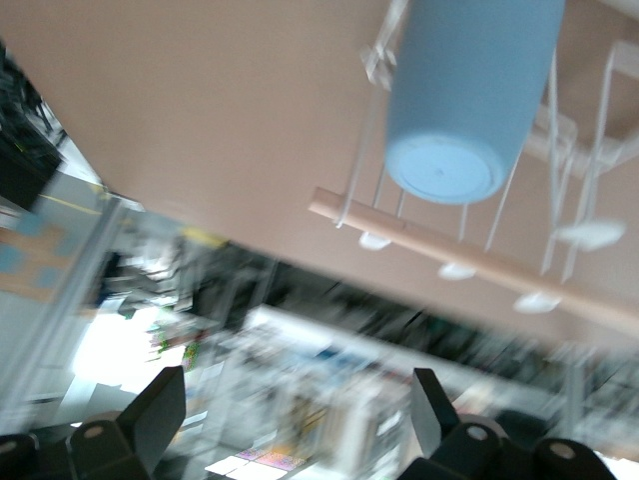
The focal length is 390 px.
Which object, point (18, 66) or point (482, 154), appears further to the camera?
point (18, 66)

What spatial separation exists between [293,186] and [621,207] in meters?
0.40

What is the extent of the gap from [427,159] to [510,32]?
63 mm

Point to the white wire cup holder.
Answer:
(560, 234)

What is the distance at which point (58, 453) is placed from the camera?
102 millimetres

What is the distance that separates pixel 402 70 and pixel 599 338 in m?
0.84

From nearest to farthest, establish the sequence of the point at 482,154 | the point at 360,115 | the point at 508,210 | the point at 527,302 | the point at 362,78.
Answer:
1. the point at 482,154
2. the point at 527,302
3. the point at 362,78
4. the point at 360,115
5. the point at 508,210

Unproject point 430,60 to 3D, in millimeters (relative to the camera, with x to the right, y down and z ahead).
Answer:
(47, -79, 166)

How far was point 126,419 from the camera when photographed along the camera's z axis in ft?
0.37

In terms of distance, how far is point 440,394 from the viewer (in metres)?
0.13

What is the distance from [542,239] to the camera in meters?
0.50

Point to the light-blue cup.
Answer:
(469, 99)

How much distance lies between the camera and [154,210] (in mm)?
840

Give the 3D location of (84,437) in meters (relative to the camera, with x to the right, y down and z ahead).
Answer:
(-0.063, 0.051, 0.101)

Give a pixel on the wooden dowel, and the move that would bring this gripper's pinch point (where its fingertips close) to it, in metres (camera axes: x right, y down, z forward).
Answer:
(469, 257), offset (0.092, -0.055, 0.050)

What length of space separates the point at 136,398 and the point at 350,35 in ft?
0.98

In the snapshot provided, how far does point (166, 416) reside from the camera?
133 mm

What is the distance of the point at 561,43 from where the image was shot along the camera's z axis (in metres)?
0.27

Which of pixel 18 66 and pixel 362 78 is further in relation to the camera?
pixel 18 66

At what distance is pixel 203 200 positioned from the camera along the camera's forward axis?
2.340ft
